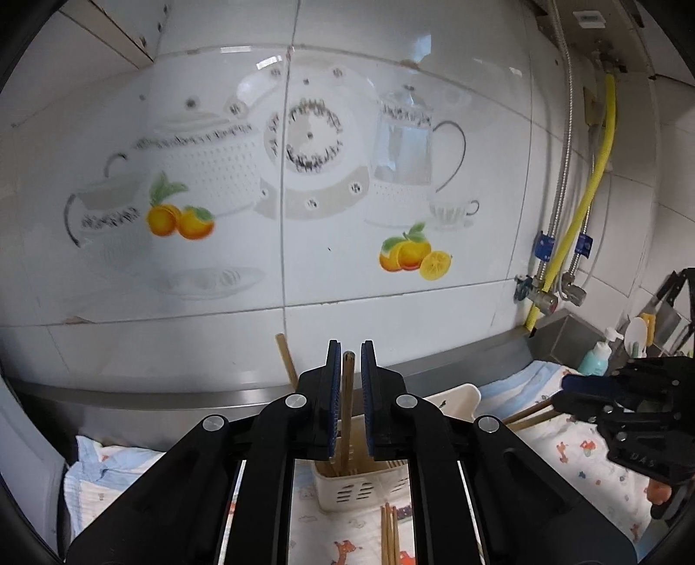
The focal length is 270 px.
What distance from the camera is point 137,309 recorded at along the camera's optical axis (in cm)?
20.6

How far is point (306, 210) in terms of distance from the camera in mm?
232

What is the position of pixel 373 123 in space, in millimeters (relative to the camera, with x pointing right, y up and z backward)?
(21, 145, -216)

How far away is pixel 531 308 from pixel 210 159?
559 mm

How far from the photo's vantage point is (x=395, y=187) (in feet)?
0.82

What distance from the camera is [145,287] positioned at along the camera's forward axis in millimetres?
202

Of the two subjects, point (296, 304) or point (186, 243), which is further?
point (296, 304)

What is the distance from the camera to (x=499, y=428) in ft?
0.20

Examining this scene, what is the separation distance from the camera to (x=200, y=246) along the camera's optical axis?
21.0 cm

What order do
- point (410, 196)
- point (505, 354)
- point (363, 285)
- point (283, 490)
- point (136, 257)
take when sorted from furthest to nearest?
point (505, 354)
point (363, 285)
point (410, 196)
point (136, 257)
point (283, 490)

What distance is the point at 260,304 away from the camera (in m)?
0.25

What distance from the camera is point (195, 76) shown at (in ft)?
0.47

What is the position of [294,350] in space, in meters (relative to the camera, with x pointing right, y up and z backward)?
(-0.063, -0.078, -0.290)

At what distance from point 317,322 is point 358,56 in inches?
10.75

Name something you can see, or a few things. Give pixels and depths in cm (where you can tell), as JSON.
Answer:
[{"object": "white appliance", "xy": [17, 460]}, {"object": "holder", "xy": [347, 486], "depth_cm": 19.0}]

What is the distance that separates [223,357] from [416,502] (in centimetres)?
26.9

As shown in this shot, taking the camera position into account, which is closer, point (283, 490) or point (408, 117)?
point (283, 490)

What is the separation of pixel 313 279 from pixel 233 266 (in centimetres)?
7.9
